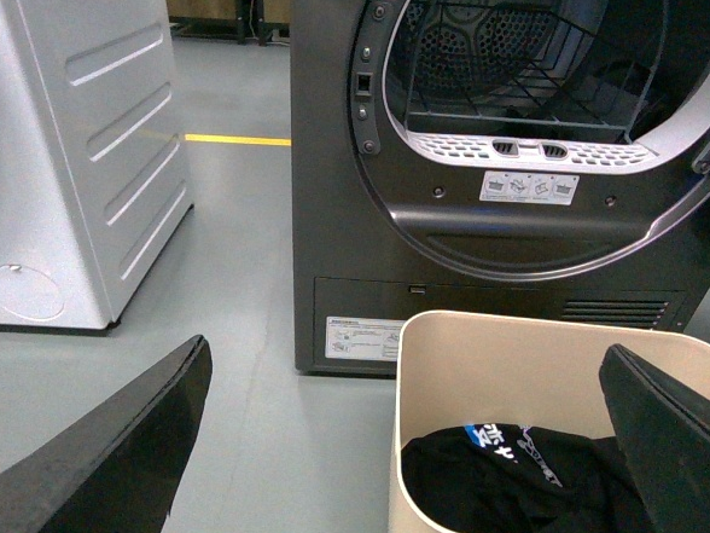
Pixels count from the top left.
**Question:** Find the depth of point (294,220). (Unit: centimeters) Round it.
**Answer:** 60 centimeters.

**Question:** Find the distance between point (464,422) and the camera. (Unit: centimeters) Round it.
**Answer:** 63 centimeters.

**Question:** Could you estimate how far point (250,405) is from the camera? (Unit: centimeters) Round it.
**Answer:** 69 centimeters.

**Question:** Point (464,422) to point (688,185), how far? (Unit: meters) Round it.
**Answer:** 0.42 meters.

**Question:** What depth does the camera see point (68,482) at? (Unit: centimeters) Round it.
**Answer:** 6 centimeters.

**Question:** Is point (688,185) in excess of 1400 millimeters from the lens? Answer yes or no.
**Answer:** No.

